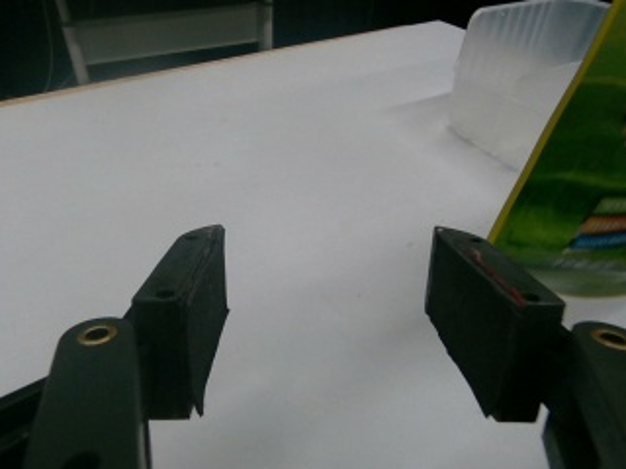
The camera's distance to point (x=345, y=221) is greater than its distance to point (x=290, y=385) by 8.7 centimetres.
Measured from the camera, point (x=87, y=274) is 22.8 centimetres away.
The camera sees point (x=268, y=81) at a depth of 43.5 centimetres.
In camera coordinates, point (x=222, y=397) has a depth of 18.4 centimetres.
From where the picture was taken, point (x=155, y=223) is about 26.3 centimetres away.
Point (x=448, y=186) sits 31.6 centimetres from the camera.
